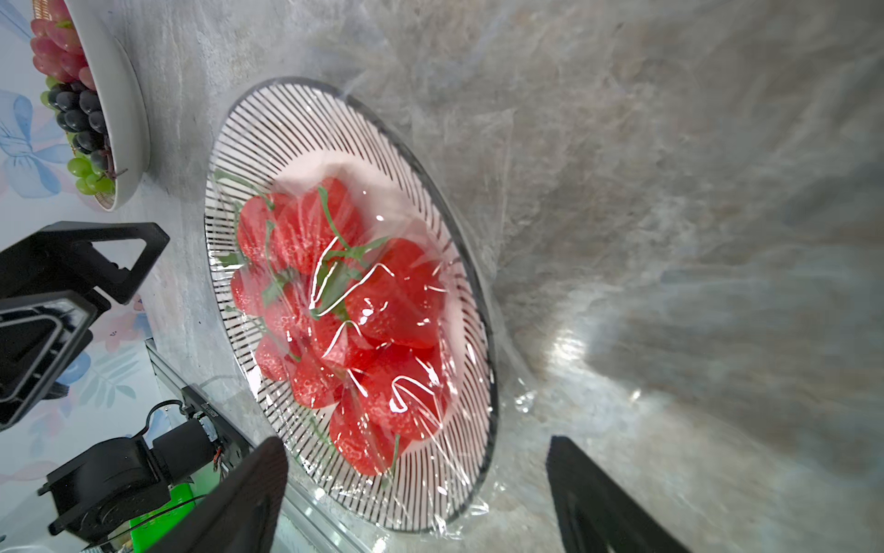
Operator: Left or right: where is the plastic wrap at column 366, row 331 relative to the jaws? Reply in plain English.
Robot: I'm going with left.
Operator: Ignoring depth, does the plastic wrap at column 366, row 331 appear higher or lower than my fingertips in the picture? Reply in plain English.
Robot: In the picture, the plastic wrap at column 366, row 331 appears higher than the fingertips.
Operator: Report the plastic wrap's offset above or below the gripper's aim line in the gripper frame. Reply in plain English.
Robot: That's 0.6cm up, gripper frame.
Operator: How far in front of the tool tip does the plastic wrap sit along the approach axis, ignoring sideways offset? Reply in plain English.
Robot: 5.0cm along the approach axis.
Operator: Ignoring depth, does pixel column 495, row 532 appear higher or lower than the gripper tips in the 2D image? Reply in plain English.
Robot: In the 2D image, pixel column 495, row 532 appears lower than the gripper tips.
